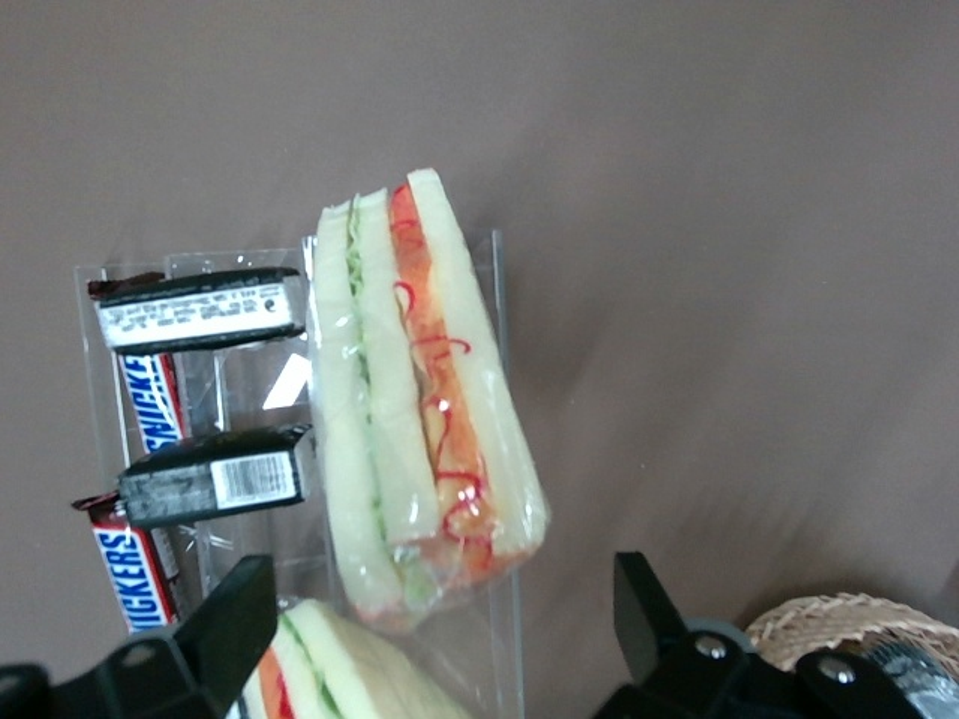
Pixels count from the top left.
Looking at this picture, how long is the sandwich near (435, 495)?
144 mm
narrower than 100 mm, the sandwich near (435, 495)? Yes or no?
yes
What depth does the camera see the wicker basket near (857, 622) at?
350 mm
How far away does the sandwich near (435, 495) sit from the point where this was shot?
154 mm
